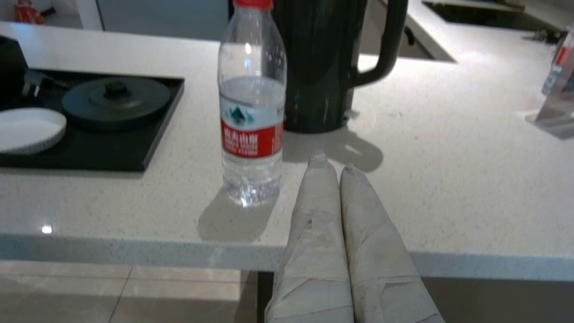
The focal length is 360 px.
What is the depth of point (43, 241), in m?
0.321
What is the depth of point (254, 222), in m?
0.358
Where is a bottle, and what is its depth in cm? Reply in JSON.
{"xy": [252, 50], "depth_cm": 28.5}
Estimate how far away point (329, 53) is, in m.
0.432
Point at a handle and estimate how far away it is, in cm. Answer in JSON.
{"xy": [363, 78], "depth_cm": 46.1}
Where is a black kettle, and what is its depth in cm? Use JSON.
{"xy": [319, 24], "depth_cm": 41.3}
